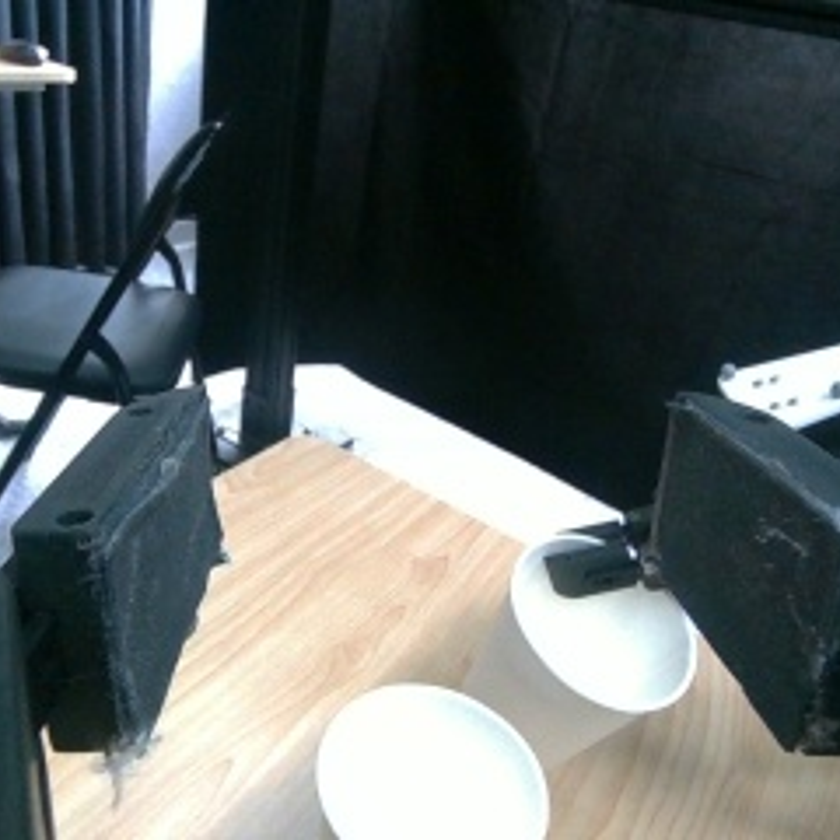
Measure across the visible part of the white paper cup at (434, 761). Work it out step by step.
Real size ~ 8.5 cm
Endpoints: (320, 761), (533, 761)
Apparent size = 533 - 320 = 213 px
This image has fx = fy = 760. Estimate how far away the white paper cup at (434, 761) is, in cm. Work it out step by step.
Depth = focal length * real size / apparent size = 760 * 8.5 / 213 = 30.3 cm
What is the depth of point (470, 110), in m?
1.327
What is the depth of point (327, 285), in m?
1.627
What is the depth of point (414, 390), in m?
1.591
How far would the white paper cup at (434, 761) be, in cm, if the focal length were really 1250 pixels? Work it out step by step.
Depth = focal length * real size / apparent size = 1250 * 8.5 / 213 = 49.9 cm
